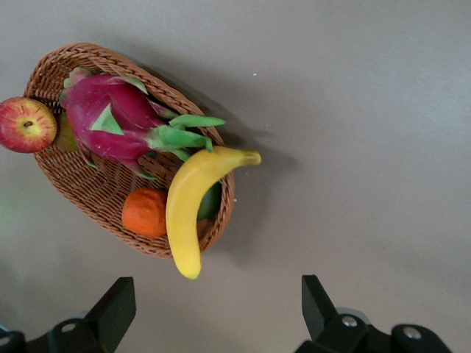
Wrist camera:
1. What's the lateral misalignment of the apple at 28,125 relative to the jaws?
27.4 cm left.
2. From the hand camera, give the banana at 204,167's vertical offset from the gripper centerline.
5.4 cm up.
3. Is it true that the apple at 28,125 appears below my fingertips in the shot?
No.
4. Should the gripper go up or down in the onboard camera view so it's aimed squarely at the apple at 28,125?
Up.
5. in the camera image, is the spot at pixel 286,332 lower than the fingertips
Yes.
